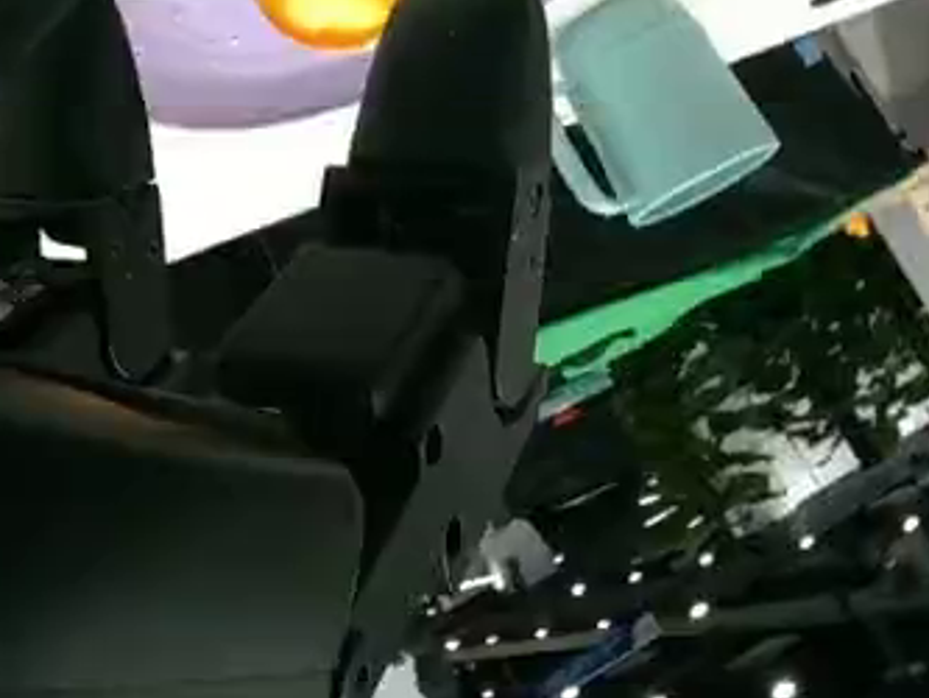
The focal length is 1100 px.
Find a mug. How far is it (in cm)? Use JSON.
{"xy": [676, 132], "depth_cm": 49.1}
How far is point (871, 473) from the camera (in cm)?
418.9
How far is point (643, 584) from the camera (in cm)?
469.5
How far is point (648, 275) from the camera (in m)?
1.028
